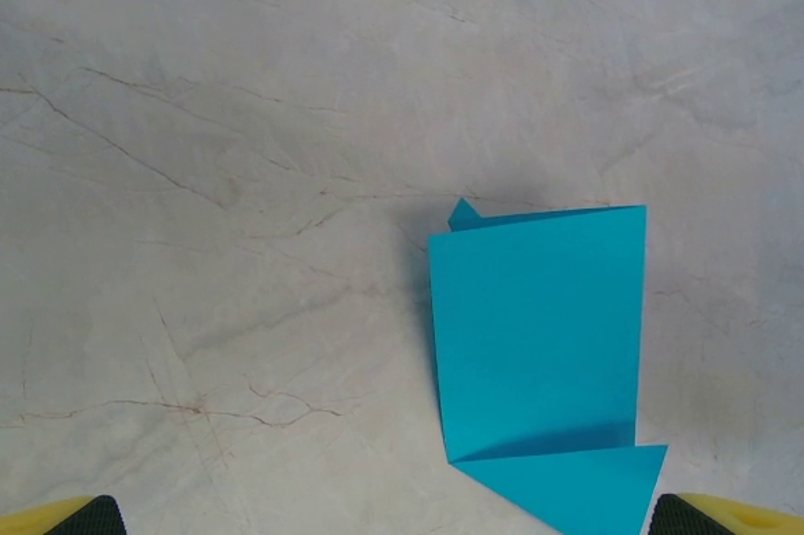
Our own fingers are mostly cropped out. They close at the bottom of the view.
[request] How far is the paper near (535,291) from my fingertips? Answer in inches.
[reply] Around 5.8 inches.
